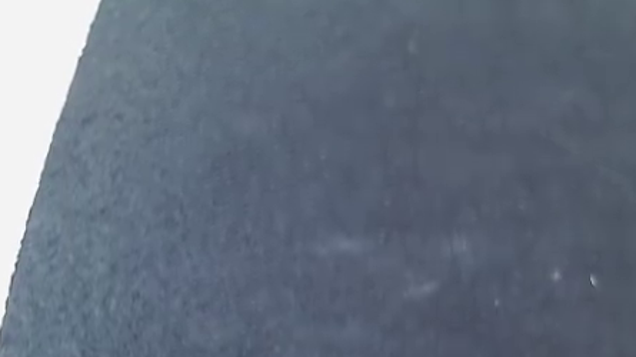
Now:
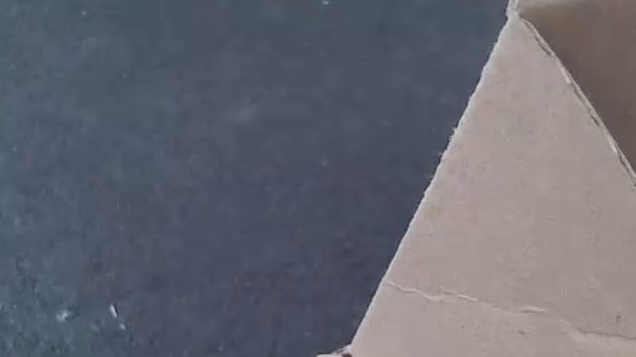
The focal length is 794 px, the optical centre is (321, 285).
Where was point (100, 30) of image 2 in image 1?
[575, 87]
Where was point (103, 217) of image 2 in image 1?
[586, 217]
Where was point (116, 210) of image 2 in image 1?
[595, 214]
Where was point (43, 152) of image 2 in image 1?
[540, 162]
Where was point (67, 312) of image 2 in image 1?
[560, 273]
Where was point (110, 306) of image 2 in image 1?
[591, 276]
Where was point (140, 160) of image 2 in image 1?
[611, 185]
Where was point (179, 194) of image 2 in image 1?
out of view
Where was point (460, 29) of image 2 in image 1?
out of view
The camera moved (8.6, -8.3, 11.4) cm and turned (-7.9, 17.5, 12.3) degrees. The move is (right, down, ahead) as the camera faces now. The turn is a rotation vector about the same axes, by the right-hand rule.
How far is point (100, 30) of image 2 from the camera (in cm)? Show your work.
Same point in image 1: (575, 87)
Lens distortion: too large to triangulate
Depth by eye ≈ 34.4 cm
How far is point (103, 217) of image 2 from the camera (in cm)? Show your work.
Same point in image 1: (586, 217)
Lens distortion: too large to triangulate
Depth by eye ≈ 30.1 cm
